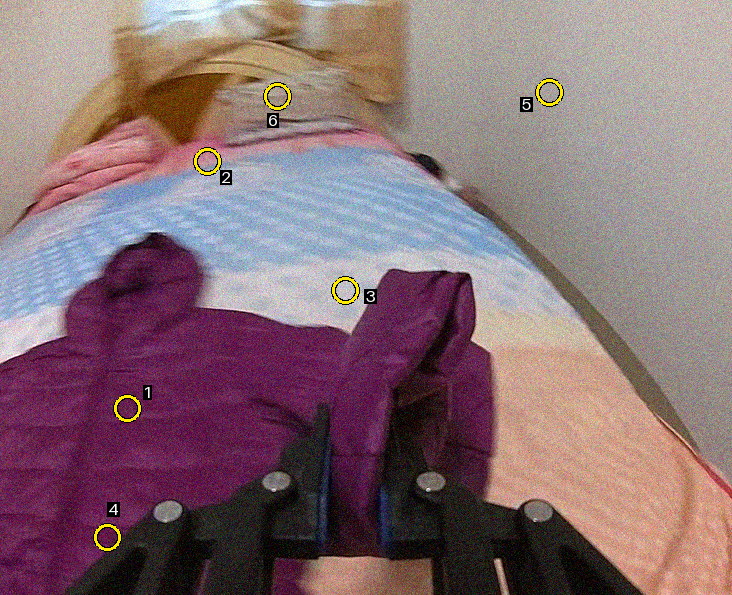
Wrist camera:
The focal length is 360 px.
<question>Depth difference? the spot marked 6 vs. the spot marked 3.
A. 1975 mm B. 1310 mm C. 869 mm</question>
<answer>C.</answer>
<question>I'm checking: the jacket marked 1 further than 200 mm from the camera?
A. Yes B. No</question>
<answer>A.</answer>
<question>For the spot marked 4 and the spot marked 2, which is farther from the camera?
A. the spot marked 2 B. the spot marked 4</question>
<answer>A.</answer>
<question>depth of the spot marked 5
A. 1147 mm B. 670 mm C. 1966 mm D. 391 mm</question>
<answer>A.</answer>
